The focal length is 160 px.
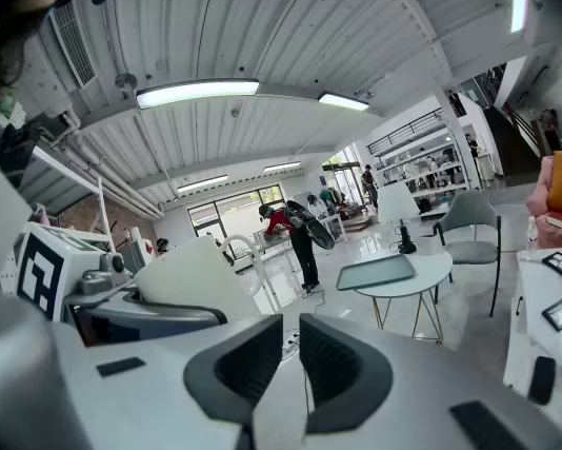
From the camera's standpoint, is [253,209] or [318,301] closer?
[318,301]

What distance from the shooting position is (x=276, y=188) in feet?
15.79

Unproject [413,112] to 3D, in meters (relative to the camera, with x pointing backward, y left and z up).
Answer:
(-2.868, -3.318, 2.973)

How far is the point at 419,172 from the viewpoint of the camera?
2.59 metres

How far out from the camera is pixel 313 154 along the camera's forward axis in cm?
437.6

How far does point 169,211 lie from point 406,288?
5255 millimetres

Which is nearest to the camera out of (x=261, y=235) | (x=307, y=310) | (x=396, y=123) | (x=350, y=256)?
(x=307, y=310)

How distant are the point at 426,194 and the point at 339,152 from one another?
2795mm

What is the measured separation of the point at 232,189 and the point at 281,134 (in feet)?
7.05

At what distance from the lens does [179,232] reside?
4.18 metres

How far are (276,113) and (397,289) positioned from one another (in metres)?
2.99

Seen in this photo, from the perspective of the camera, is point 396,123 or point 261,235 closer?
point 261,235

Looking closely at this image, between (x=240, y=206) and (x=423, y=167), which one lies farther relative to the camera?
(x=240, y=206)

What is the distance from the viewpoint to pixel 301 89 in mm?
1981

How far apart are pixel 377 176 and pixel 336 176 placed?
1.40 metres

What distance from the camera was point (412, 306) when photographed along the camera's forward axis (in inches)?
39.47

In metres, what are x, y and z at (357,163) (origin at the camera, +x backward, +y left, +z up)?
(-4.653, -2.421, 1.991)

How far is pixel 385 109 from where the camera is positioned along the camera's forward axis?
2943 mm

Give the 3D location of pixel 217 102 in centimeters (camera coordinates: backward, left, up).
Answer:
(-183.1, 87.8, 167.2)

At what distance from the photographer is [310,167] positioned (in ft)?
15.39

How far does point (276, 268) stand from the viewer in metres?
3.42

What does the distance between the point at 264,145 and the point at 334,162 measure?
2.34 metres

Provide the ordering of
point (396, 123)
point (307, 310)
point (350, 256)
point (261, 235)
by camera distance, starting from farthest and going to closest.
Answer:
point (396, 123)
point (350, 256)
point (261, 235)
point (307, 310)
